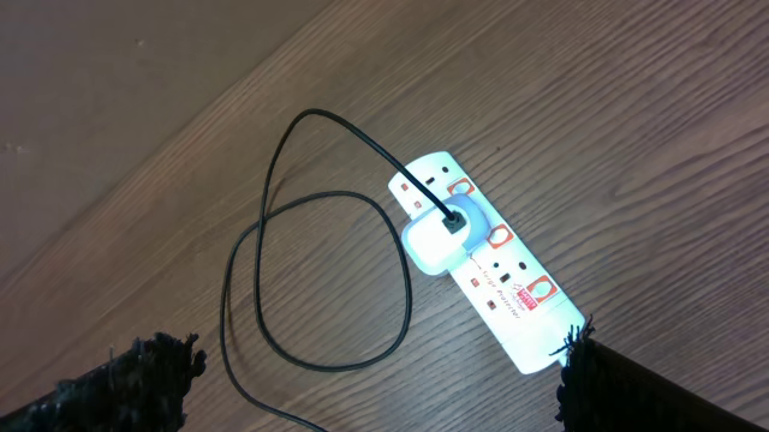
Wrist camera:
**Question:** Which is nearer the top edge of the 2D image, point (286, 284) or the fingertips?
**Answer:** Point (286, 284) is closer to the top edge than the fingertips.

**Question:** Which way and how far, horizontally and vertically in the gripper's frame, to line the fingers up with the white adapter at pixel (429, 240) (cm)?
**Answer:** The sideways and vertical offset from the gripper's axis to the white adapter at pixel (429, 240) is 3.8 cm to the right and 7.9 cm down.

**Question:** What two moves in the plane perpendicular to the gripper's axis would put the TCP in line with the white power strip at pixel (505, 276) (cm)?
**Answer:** It's 10.0 cm to the right and 10.8 cm down in the gripper's frame.

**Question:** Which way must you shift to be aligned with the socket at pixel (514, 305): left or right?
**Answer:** Looks like right.

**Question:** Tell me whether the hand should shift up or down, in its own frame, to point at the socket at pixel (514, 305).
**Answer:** To aim directly at the socket at pixel (514, 305), the end effector must shift, in its own frame, down.

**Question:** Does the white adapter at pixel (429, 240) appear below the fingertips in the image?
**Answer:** No.

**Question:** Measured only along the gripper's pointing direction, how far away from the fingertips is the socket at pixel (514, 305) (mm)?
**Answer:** Something like 182 mm.

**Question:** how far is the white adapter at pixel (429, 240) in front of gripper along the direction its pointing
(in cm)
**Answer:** It's 20.7 cm.

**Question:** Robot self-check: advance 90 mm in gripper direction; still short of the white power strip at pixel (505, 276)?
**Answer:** Yes.

